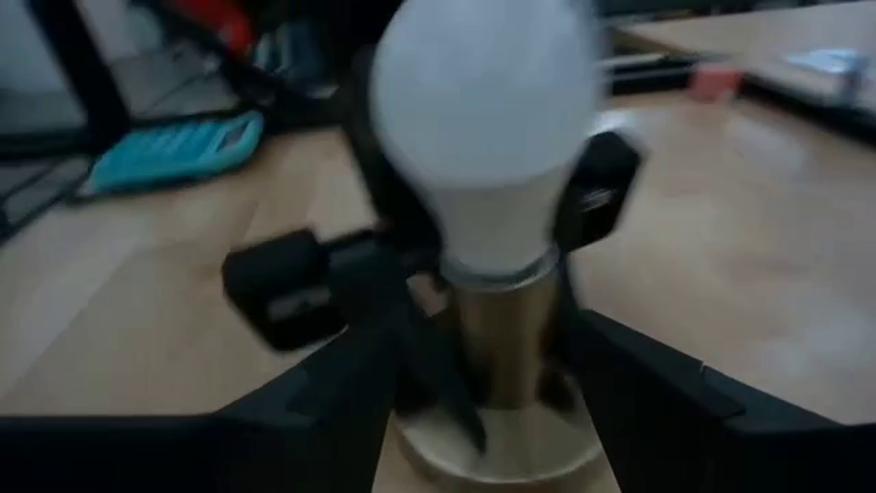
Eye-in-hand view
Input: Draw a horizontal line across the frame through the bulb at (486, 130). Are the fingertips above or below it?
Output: below
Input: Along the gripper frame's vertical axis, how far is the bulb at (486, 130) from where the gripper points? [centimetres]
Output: 4.5 centimeters up
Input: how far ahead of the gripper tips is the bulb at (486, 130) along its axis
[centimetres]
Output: ~1.1 centimeters
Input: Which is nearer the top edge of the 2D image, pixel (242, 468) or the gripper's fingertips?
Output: the gripper's fingertips
